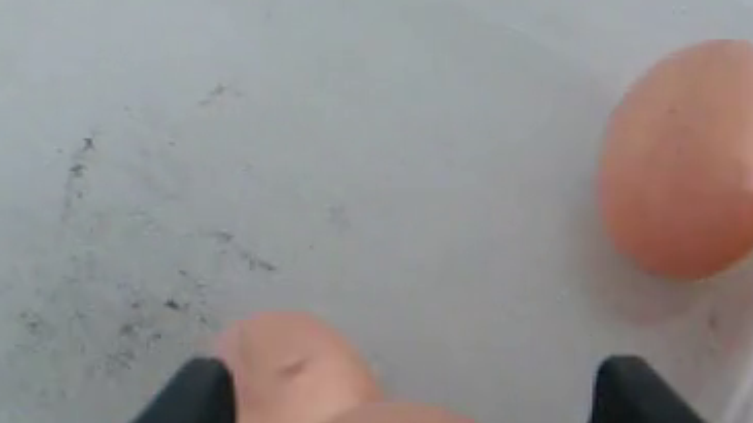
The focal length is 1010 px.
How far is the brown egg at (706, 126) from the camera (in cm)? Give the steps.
Actual size ~ 5.4 cm
Endpoints: (681, 278), (721, 40)
Apparent size = sqrt((721 - 681)**2 + (278 - 40)**2) = 241 px
Depth = focal length * actual size / apparent size = 1010 * 5.4 / 241 = 22.6 cm
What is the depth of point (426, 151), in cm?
25.8
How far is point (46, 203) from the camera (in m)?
0.25
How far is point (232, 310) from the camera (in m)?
0.24
